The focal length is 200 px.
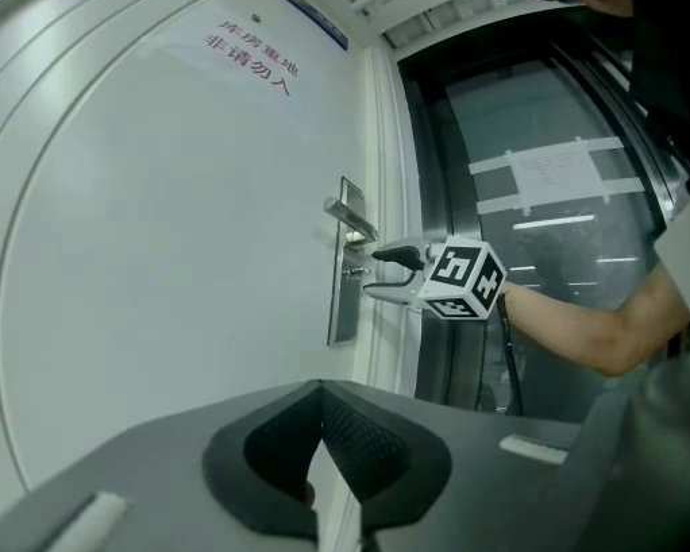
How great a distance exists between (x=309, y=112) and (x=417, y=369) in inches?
29.88

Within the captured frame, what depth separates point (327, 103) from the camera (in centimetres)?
39.1

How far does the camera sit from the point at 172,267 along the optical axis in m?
0.172

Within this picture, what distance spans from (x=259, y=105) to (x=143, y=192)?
0.764ft

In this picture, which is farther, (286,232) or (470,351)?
(470,351)

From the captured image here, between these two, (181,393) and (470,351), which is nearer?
(181,393)

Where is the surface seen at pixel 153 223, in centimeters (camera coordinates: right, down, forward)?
(-19.9, -5.8, 15.7)

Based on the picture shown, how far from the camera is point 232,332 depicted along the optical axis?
0.221 m

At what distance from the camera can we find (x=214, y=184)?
0.689 ft

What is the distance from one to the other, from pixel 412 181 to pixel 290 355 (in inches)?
25.96

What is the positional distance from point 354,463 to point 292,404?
0.134 ft

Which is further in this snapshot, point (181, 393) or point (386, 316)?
point (386, 316)

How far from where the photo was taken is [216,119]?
0.680 feet

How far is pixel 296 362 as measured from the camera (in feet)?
0.948

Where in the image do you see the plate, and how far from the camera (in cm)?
(340, 319), 36.0 cm

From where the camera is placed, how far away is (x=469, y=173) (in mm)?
727

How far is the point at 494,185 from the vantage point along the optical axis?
666 millimetres

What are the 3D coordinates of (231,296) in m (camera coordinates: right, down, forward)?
(-0.138, 0.024, 0.224)
